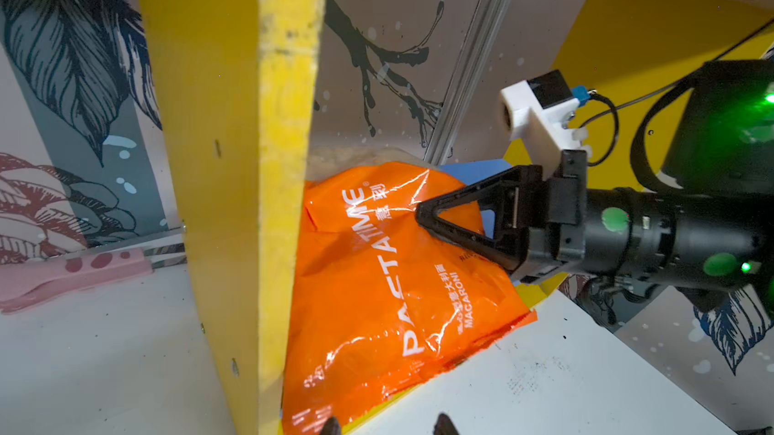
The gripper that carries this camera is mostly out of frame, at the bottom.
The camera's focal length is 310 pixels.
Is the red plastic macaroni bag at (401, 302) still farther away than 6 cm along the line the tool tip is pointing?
yep
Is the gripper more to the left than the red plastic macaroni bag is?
yep
